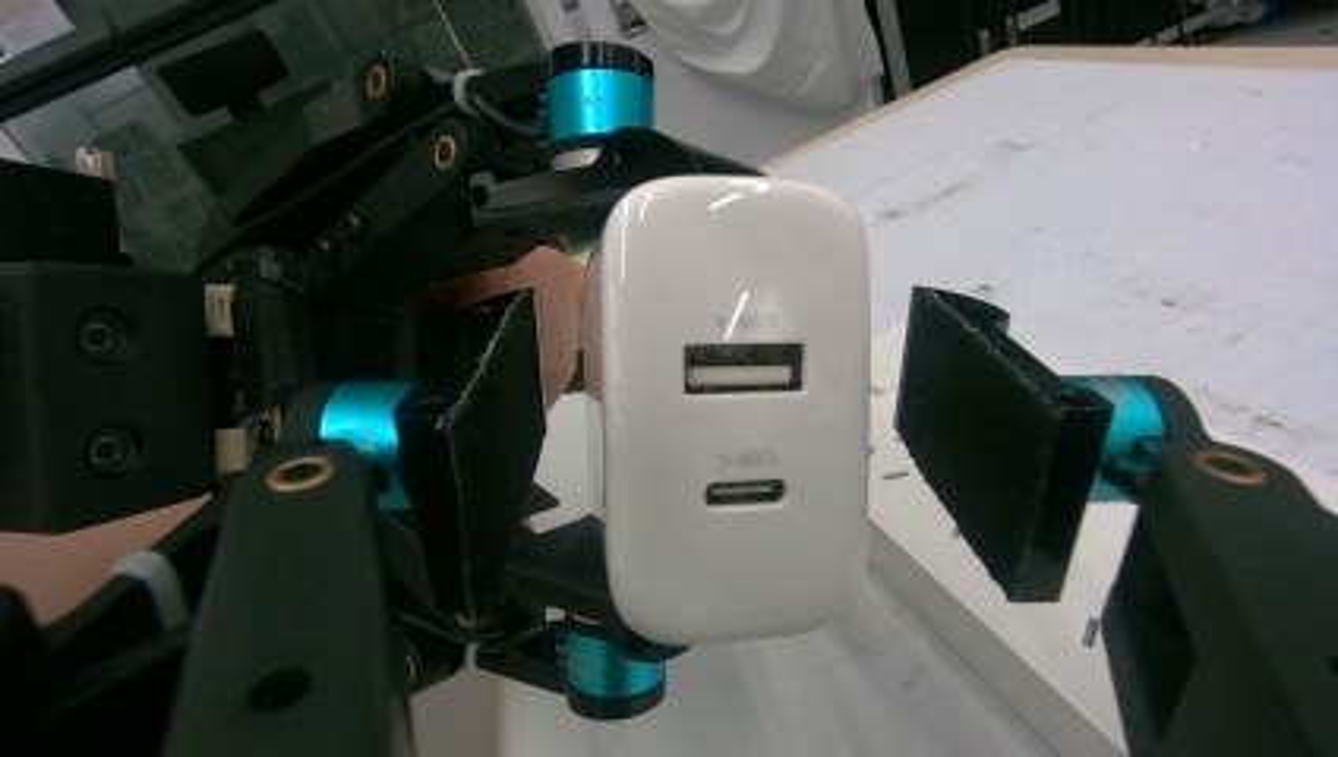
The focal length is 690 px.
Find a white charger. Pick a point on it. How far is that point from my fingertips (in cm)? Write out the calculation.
Where the fingertips would meet: pixel (722, 417), depth ≈ 11.2 cm
White charger: pixel (727, 285), depth ≈ 6.0 cm
Forward = object depth - fingertip depth = 6.0 - 11.2 = -5.2 cm
Right of the fingertips ≈ -0.4 cm
Down from the fingertips ≈ -1.5 cm
Distance = √(forward² + right² + down²) = √((-5.2)² + (-0.4)² + (-1.5)²) = 5.4 cm
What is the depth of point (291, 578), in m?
0.06
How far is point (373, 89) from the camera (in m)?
0.10
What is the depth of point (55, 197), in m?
0.10
